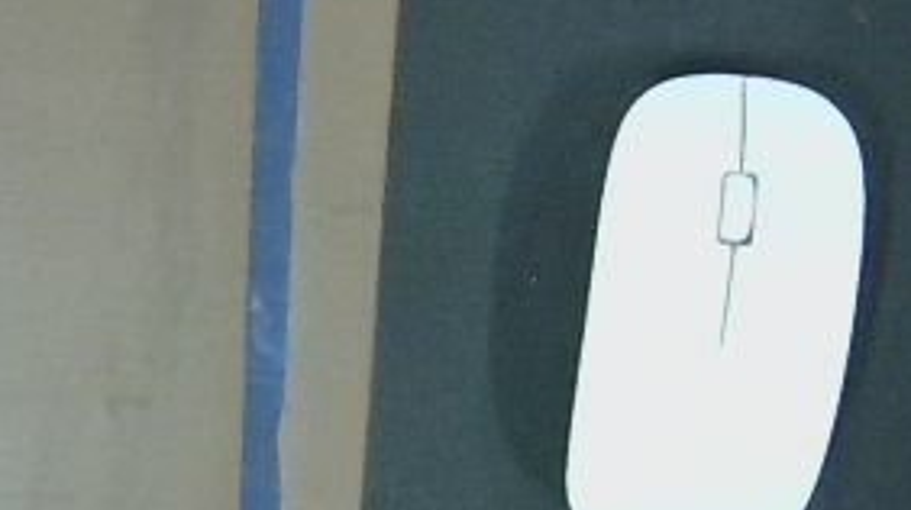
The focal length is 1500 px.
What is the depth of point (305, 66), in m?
0.334
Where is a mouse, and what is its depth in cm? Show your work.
Pixel: (731, 204)
Edge pixels: (589, 299), (852, 334)
Size in pixels = √((852 − 589)² + (334 − 299)²) = 265 px
True size ≈ 5.8 cm
Depth = focal length × true size / size in pixels = 1500 × 5.8 / 265 = 32.8 cm
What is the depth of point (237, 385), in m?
0.357
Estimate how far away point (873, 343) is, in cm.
35.1
